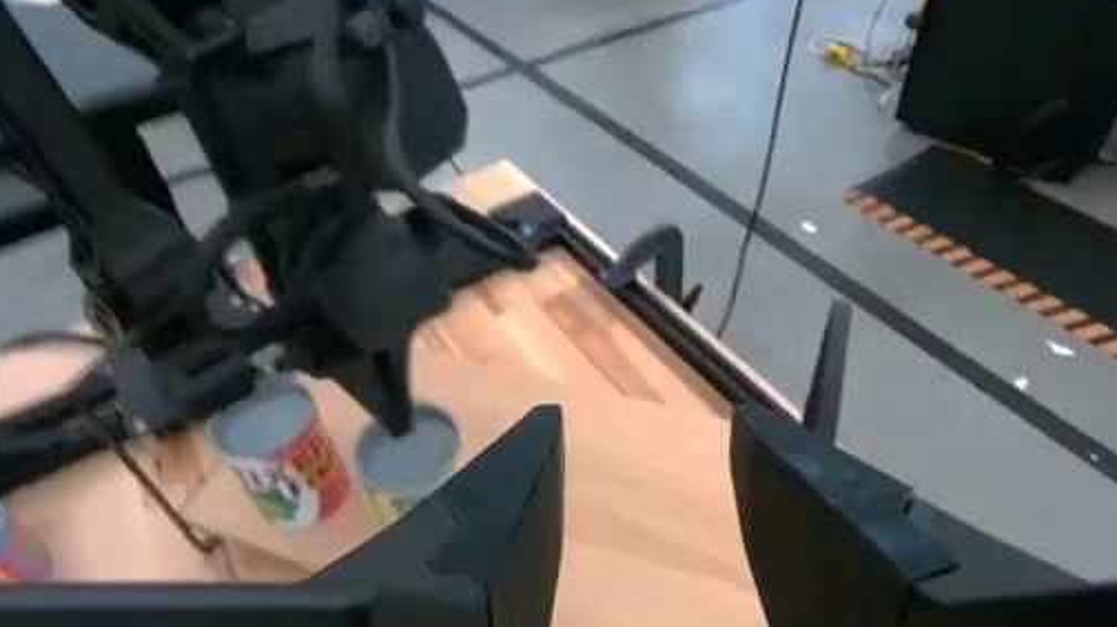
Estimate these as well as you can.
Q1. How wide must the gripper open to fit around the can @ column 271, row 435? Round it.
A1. 6 cm

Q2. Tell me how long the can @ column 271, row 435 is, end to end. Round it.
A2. 9 cm

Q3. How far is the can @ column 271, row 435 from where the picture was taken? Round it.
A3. 45 cm

